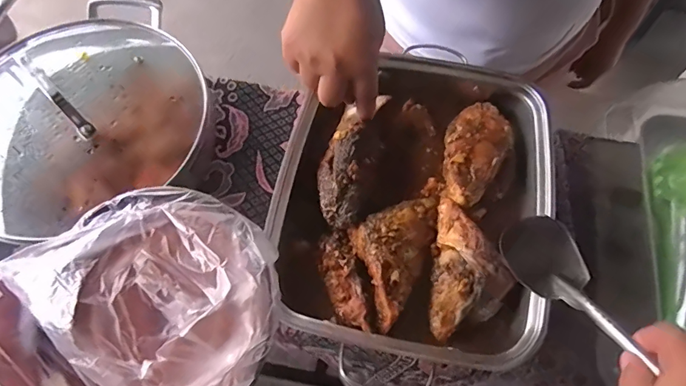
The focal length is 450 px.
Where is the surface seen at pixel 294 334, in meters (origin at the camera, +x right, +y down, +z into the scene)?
(-0.052, 0.151, 0.480)

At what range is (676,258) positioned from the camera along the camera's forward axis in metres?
0.428

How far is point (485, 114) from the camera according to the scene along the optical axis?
53.0cm

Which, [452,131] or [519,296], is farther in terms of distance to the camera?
[452,131]

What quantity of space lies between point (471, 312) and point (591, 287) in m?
0.197

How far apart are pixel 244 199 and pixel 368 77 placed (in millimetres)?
243

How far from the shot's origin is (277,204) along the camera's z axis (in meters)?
0.461

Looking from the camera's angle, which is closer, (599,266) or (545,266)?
(545,266)

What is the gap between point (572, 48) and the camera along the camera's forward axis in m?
0.669

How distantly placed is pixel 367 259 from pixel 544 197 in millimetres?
193

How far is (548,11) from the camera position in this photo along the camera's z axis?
554mm

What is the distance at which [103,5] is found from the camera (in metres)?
0.559

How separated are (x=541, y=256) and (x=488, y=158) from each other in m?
0.146

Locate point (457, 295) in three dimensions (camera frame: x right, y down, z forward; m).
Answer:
(0.112, 0.101, 0.442)

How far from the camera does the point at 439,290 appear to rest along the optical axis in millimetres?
450

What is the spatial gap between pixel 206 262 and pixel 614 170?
490 mm

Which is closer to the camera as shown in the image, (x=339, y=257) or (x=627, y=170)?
(x=339, y=257)

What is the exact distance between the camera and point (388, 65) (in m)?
0.527

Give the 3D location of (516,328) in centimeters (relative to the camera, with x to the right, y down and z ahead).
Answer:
(16.6, 13.0, 43.2)

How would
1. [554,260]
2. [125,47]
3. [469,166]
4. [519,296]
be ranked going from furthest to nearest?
1. [125,47]
2. [469,166]
3. [519,296]
4. [554,260]

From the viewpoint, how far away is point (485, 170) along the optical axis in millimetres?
485

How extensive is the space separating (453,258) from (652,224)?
9.34 inches

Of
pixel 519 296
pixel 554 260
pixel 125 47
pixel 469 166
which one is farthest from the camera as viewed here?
pixel 125 47
